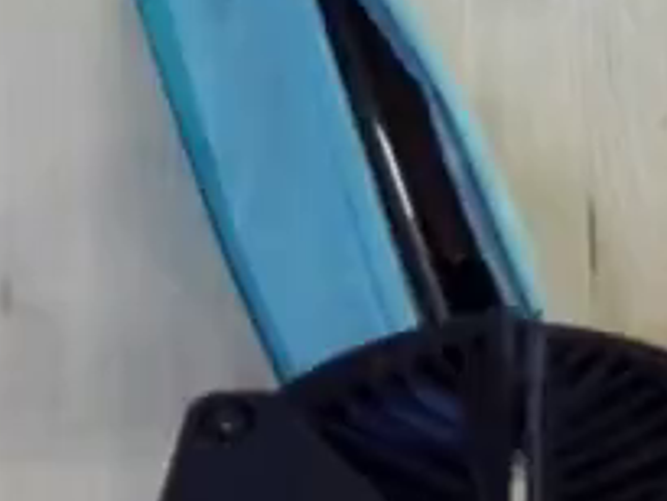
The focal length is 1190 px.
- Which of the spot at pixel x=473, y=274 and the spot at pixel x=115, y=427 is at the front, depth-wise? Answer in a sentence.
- The nearer to the camera, of the spot at pixel x=473, y=274 and the spot at pixel x=115, y=427, is the spot at pixel x=473, y=274.
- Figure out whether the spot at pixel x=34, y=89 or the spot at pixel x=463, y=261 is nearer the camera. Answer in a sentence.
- Looking at the spot at pixel x=463, y=261 and the spot at pixel x=34, y=89, what sits nearer the lens is the spot at pixel x=463, y=261.
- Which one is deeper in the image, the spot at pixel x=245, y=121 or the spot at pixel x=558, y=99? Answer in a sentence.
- Comparing the spot at pixel x=245, y=121 and the spot at pixel x=558, y=99, the more distant object is the spot at pixel x=558, y=99.
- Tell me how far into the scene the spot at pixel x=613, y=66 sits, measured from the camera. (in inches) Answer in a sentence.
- The z-distance from the camera to the spot at pixel x=613, y=66 is 18.5 in.
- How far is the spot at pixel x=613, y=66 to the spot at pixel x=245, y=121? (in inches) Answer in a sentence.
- The segment joining the spot at pixel x=613, y=66 and the spot at pixel x=245, y=121 has a length of 6.5 in.
